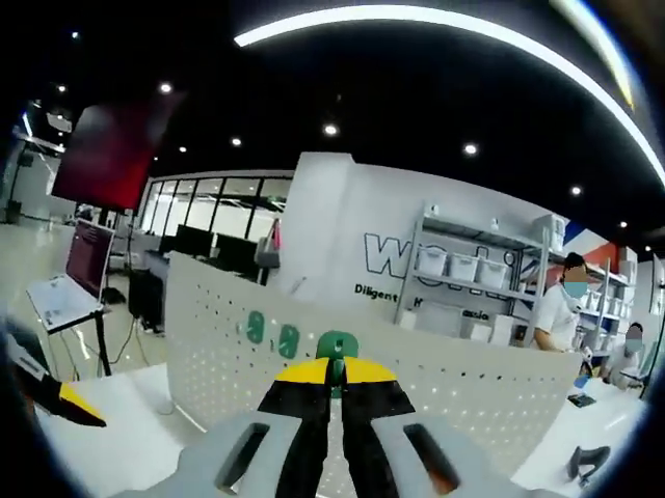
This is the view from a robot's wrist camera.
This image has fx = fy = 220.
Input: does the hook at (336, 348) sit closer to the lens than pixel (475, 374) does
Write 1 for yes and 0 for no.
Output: 1
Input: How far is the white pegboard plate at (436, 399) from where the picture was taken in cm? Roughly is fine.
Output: 19
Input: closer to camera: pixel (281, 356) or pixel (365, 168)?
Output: pixel (281, 356)
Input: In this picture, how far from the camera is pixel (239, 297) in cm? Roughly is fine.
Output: 27
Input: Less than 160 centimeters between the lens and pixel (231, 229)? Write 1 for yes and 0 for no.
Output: 0
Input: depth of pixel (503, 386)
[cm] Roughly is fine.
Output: 17
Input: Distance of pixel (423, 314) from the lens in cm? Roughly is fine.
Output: 197
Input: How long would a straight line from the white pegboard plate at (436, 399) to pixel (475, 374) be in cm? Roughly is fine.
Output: 5
